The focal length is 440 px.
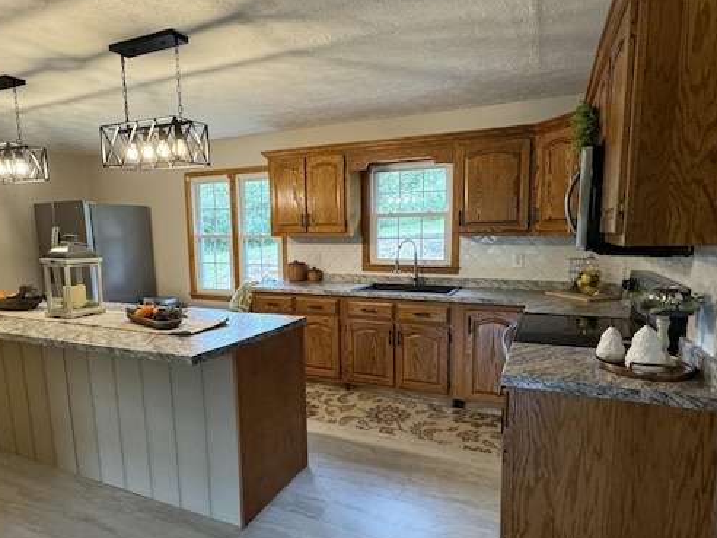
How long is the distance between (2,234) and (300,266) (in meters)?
3.35

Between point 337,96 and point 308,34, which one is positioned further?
point 337,96

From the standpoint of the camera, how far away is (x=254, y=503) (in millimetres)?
2087

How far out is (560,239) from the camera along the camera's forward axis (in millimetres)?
3540

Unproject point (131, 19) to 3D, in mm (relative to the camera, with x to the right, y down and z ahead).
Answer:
(-1048, -1147, 2070)

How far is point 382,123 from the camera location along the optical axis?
4.07 meters

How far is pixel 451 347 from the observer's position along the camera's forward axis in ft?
10.9

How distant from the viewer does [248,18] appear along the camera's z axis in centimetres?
210

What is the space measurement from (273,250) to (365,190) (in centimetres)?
125

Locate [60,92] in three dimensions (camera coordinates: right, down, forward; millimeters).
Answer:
(-2105, -1237, 3130)

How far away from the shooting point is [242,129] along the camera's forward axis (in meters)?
4.38

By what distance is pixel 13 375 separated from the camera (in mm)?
2675

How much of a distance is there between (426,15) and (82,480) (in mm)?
3075

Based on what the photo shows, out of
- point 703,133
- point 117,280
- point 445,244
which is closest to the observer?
point 703,133

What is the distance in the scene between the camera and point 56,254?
2356mm

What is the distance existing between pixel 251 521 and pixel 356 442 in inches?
37.0

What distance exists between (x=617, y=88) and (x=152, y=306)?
2280mm

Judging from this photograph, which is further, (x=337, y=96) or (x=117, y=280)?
(x=117, y=280)

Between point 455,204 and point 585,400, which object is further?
point 455,204

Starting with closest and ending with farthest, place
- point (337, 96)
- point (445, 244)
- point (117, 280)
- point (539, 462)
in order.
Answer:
point (539, 462)
point (337, 96)
point (445, 244)
point (117, 280)

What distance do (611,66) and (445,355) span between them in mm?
2190

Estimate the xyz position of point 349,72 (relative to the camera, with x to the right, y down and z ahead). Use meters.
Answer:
(-0.06, -1.25, 2.85)

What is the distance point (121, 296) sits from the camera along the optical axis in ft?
15.9
